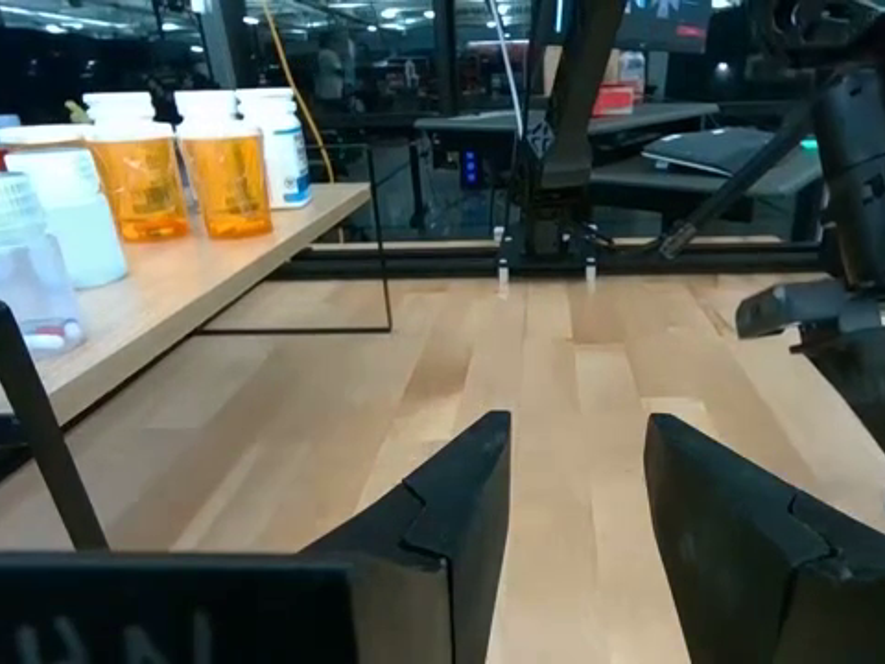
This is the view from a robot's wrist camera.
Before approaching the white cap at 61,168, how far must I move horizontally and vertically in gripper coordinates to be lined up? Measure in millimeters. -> Go 221 millimeters to the left and 37 millimeters up.
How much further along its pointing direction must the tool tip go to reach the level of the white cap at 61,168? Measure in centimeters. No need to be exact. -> Estimated 18 centimeters.
